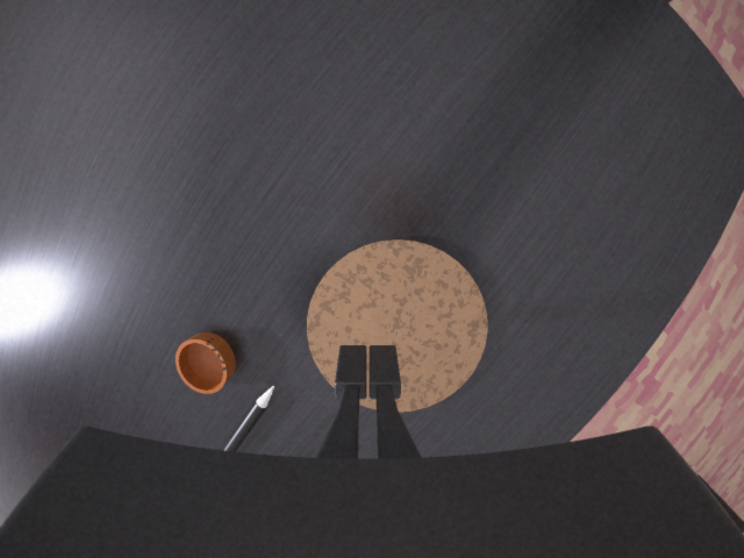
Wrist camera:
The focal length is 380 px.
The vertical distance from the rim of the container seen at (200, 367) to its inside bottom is 0.4 in.
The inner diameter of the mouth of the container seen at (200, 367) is 1.1 in.
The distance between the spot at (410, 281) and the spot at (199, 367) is 4.8 in.
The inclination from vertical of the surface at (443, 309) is 90°.
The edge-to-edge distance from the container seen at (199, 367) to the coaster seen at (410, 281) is 1.7 in.
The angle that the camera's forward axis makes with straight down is 11°.
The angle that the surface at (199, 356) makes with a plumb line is 90°.
